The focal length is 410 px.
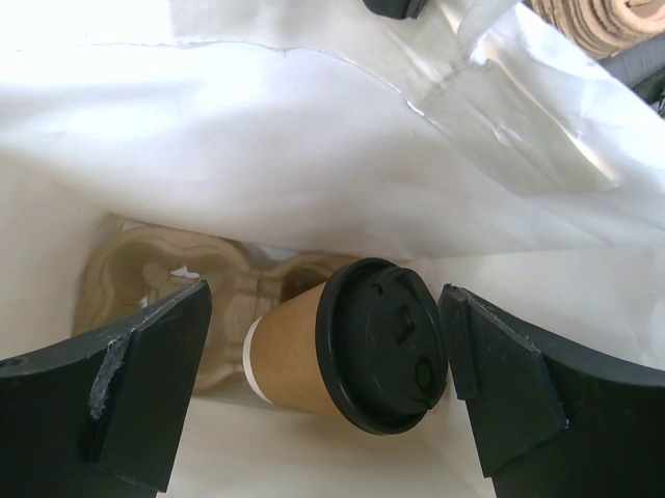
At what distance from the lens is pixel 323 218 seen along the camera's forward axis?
0.731 ft

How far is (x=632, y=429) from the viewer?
0.06m

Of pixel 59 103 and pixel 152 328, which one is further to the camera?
pixel 59 103

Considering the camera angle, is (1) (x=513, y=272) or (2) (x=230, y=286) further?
(2) (x=230, y=286)

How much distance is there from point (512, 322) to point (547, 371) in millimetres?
27

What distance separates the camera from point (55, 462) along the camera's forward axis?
71mm

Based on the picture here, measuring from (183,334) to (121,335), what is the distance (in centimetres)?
3.2

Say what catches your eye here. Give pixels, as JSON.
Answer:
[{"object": "takeout coffee", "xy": [354, 348]}, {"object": "moulded pulp carrier", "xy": [166, 275]}]

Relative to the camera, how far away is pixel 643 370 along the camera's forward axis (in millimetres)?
76

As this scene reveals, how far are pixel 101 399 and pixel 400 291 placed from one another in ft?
0.37

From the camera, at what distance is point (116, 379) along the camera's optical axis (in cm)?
8.7

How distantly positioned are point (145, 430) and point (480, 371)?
0.09 metres

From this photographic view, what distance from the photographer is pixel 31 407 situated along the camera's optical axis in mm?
63

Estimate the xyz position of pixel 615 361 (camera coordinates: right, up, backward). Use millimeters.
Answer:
(57, -23, -81)

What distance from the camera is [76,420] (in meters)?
0.07

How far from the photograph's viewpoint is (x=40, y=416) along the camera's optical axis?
0.07 metres

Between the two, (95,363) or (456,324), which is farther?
(456,324)

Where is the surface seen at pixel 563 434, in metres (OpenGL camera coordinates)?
(0.043, -0.035, -0.075)
